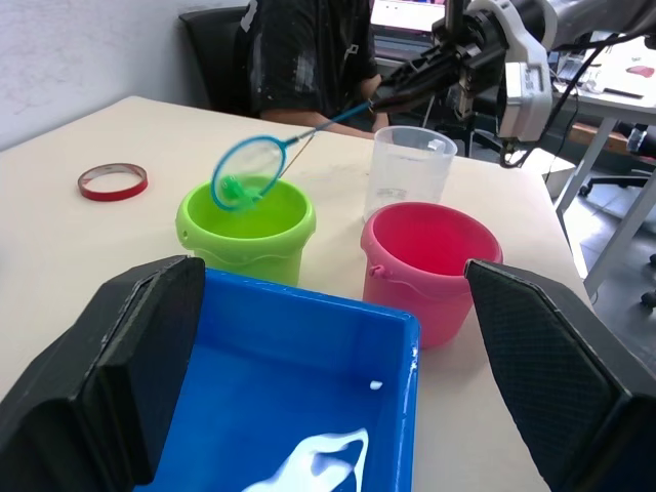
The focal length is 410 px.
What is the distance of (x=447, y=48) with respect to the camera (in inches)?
12.11

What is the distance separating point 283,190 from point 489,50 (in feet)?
0.64

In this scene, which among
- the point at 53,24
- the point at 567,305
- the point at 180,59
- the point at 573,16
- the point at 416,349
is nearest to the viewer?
the point at 567,305

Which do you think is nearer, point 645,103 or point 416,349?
point 416,349

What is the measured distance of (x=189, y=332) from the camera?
87 mm

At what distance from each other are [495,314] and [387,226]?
0.912 ft

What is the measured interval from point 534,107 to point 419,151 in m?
0.18

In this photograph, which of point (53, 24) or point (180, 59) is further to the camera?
point (180, 59)

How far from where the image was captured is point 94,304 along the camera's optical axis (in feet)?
0.22

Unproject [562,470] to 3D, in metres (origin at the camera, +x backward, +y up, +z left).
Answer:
(-0.064, -0.036, -0.038)

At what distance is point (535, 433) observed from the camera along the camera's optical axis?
0.233 ft

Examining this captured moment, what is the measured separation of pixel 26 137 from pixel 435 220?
0.69 meters

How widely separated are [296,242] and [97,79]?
0.71 m

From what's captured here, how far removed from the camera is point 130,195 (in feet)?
1.71

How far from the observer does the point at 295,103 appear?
884 mm

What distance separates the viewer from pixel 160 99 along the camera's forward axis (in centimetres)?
95.6

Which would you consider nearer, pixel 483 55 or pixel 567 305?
pixel 567 305

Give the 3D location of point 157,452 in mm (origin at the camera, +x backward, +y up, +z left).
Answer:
(-69, -35, 29)

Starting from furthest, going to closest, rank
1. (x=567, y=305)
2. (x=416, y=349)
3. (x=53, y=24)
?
1. (x=53, y=24)
2. (x=416, y=349)
3. (x=567, y=305)

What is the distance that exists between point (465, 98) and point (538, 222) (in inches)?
12.23

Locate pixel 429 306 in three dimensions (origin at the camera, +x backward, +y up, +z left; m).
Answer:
(-0.299, -0.045, -0.076)

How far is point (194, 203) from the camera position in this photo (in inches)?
13.21

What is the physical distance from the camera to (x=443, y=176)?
17.44 inches
